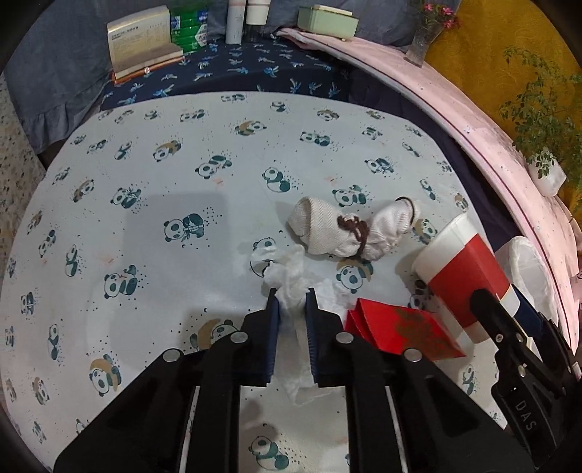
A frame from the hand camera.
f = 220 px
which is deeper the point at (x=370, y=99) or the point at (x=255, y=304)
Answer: the point at (x=370, y=99)
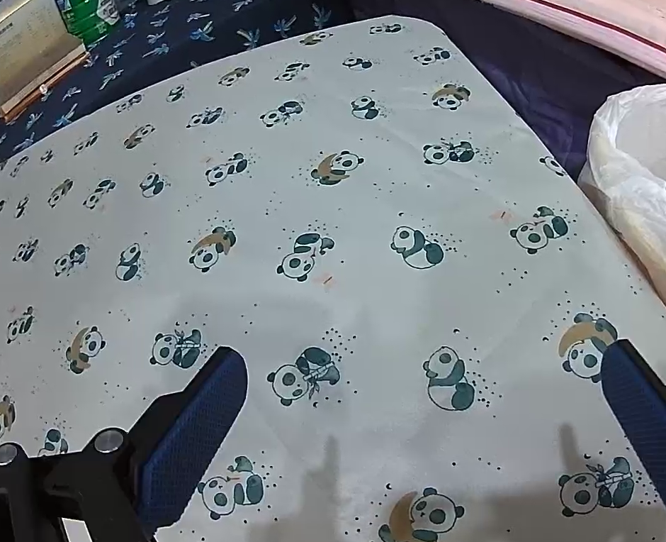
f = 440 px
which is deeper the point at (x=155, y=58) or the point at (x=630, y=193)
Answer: the point at (x=155, y=58)
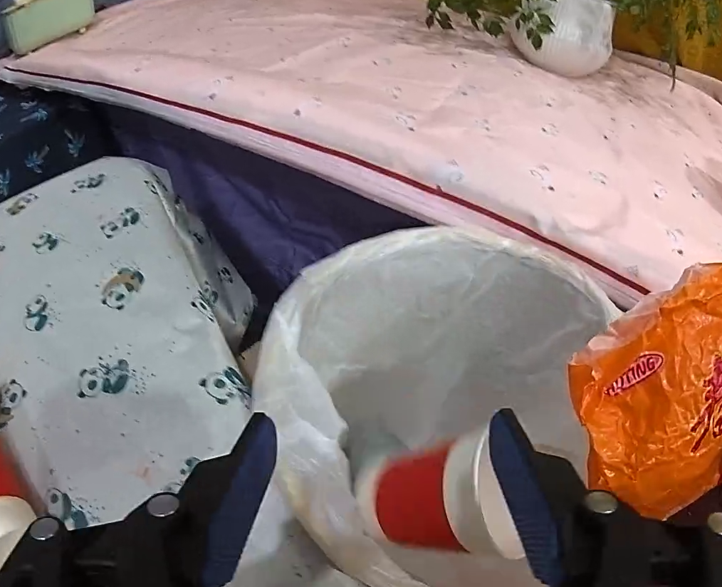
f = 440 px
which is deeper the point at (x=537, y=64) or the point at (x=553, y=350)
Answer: the point at (x=537, y=64)
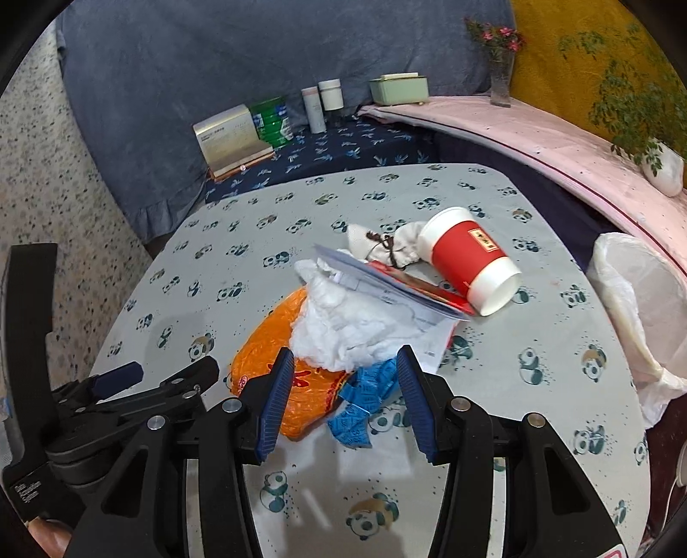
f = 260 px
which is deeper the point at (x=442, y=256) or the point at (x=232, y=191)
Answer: the point at (x=232, y=191)
